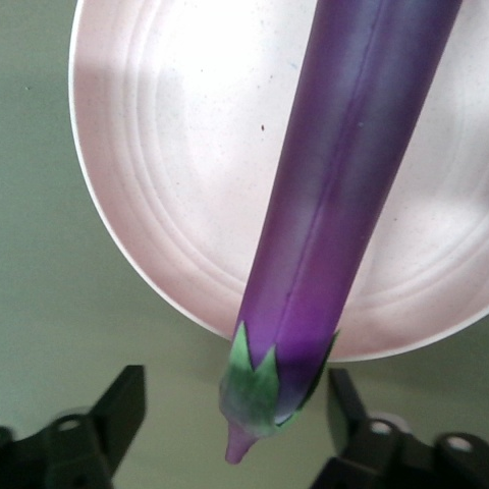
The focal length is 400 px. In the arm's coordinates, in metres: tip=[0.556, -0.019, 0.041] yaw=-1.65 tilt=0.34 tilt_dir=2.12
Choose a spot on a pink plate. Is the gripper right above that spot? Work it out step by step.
Pink plate: pixel (181, 86)
Going straight down, the gripper lands at: (236, 398)
Gap right in the image ≈ -0.033 m
Gap up in the image ≈ 0.126 m
Image right, in the arm's axes = (cos(yaw), sin(yaw)) = (cos(-1.65), sin(-1.65)) = (-0.079, -0.997)
Image up, in the arm's axes = (-sin(yaw), cos(yaw)) = (0.997, -0.079)
Move = gap right × image right + gap up × image up = -0.033 × (-0.079, -0.997) + 0.126 × (0.997, -0.079) = (0.128, 0.023) m
Goal = tip + move = (0.556, -0.019) + (0.128, 0.023) = (0.684, 0.004) m
Length of the move = √(0.128² + 0.023²) = 0.130 m
Lined up (within 0.02 m)? 0.130 ≥ 0.02, so no
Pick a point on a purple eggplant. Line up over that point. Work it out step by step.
Purple eggplant: pixel (374, 51)
Going straight down, the gripper lands at: (236, 398)
Gap right in the image ≈ 0.048 m
Gap up in the image ≈ 0.126 m
Image right, in the arm's axes = (cos(yaw), sin(yaw)) = (cos(-1.65), sin(-1.65)) = (-0.079, -0.997)
Image up, in the arm's axes = (-sin(yaw), cos(yaw)) = (0.997, -0.079)
Move = gap right × image right + gap up × image up = 0.048 × (-0.079, -0.997) + 0.126 × (0.997, -0.079) = (0.122, -0.058) m
Goal = tip + move = (0.556, -0.019) + (0.122, -0.058) = (0.678, -0.077) m
Length of the move = √(0.122² + (-0.058)²) = 0.135 m
Lined up before the move (within 0.02 m)? 0.135 ≥ 0.02, so no
